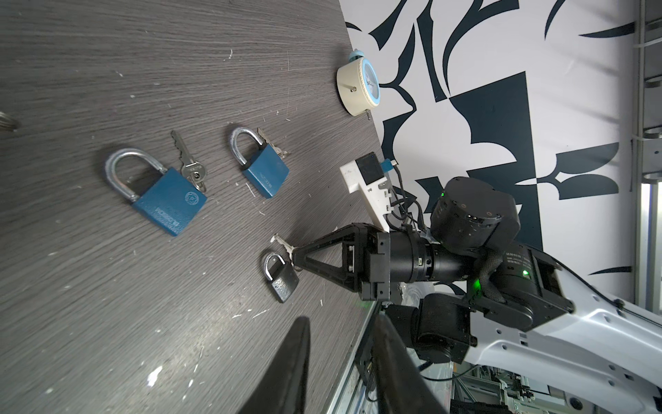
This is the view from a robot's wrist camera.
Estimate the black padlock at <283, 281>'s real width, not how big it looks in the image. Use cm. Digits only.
3.0
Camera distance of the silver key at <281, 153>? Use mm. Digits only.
280
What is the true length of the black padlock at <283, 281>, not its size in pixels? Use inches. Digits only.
2.0
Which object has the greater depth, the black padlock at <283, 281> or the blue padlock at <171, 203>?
black padlock
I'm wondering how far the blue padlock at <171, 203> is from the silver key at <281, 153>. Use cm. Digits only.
13.3
